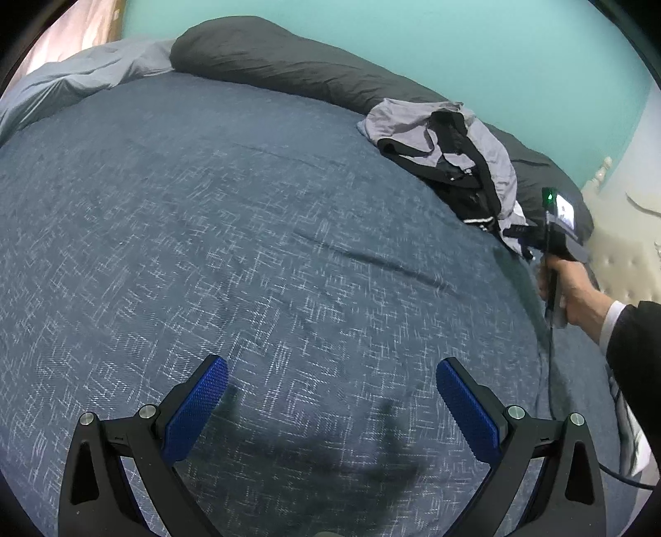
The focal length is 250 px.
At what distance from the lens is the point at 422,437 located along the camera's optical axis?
0.167 meters

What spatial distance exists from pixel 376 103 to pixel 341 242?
57.9 centimetres

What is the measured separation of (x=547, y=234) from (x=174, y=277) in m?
0.462

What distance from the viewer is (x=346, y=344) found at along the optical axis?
195 mm

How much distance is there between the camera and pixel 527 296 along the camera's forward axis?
0.372 meters

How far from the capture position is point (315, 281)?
22.0 cm

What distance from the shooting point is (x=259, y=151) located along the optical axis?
1.073ft

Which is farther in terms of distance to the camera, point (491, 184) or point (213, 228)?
point (491, 184)

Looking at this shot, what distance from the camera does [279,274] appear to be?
0.693 ft

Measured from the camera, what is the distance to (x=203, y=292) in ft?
0.574

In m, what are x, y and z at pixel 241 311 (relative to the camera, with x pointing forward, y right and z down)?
(0.179, -0.066, 0.021)

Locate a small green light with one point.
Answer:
(549,197)

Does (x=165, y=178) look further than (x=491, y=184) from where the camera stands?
No

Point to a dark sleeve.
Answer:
[636,339]

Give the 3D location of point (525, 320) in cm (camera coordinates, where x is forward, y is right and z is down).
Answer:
(32.2, 31.1, 6.1)

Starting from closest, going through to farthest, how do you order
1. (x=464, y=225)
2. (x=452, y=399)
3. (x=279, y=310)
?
(x=452, y=399)
(x=279, y=310)
(x=464, y=225)

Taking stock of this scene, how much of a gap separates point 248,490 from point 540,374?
1.258 ft

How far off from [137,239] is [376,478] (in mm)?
268

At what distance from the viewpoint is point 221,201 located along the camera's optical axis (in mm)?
237
